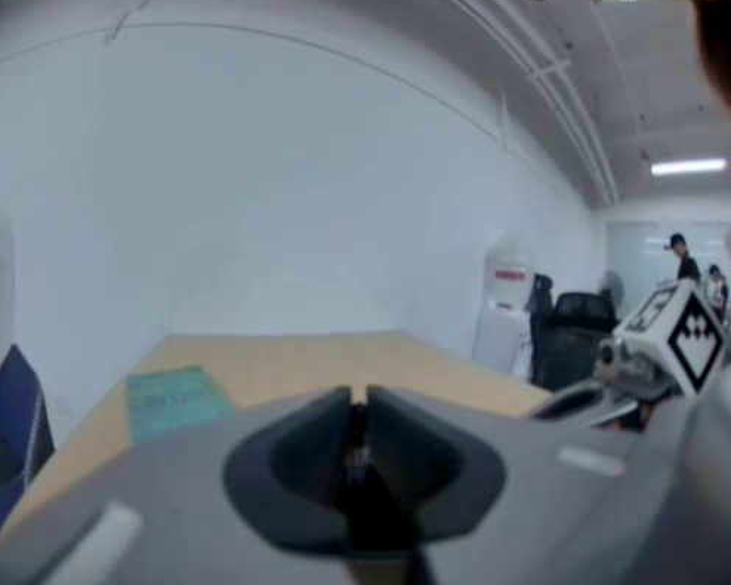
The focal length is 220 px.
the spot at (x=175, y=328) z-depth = 65.5 centimeters
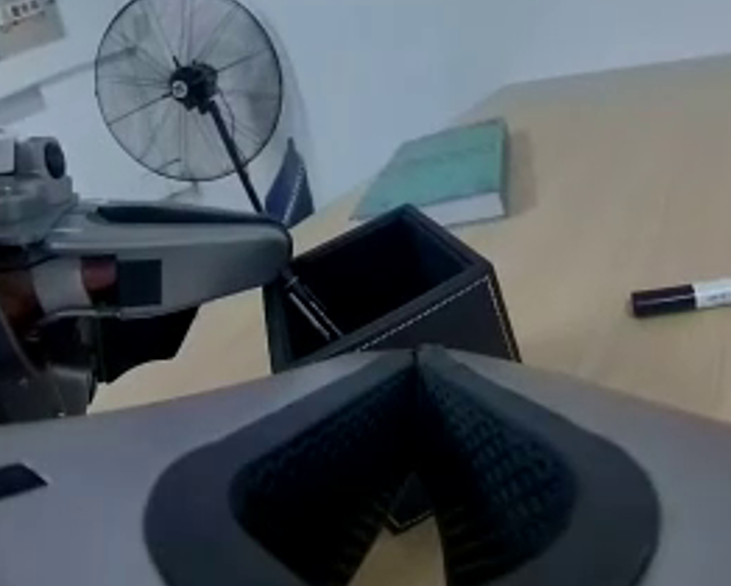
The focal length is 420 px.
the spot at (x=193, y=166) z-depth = 167.2 centimeters
